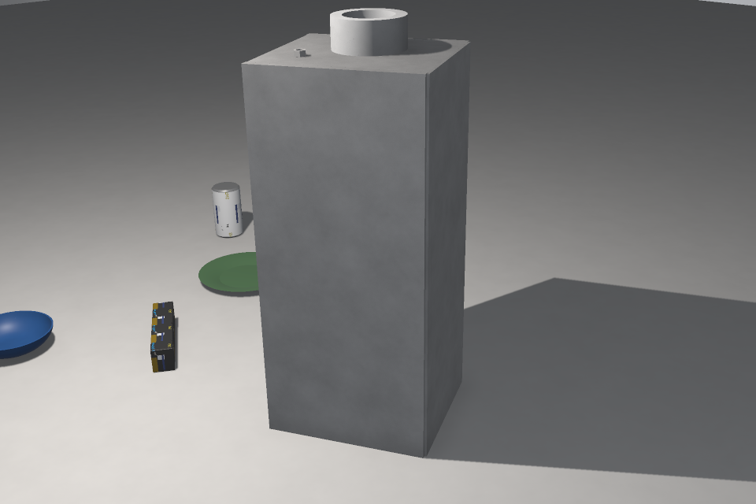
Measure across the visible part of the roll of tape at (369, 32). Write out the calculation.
True size ≈ 10.5 cm
Opposite edges: (331, 32), (407, 32)
Size in the image = 407 − 331 = 76 px
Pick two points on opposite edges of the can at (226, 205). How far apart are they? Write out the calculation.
True size ≈ 13.3 cm
Opposite edges: (225, 182), (229, 237)
Size in the image = √((229 − 225)² + (237 − 182)²) = 55 px
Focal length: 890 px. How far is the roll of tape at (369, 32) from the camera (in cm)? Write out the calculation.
Distance = focal length × true size ÷ size in the image = 890 × 10.5 ÷ 76 = 123.0 cm
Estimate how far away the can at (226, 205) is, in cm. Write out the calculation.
Distance = focal length × true size ÷ size in the image = 890 × 13.3 ÷ 55 = 215.2 cm
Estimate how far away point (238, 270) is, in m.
1.959
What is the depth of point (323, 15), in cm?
521.0
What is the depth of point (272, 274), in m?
1.300
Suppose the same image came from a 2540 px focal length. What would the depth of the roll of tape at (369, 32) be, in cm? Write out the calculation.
Distance = focal length × true size ÷ size in the image = 2540 × 10.5 ÷ 76 = 350.9 cm
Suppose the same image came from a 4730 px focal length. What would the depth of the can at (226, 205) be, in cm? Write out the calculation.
Distance = focal length × true size ÷ size in the image = 4730 × 13.3 ÷ 55 = 1143.8 cm
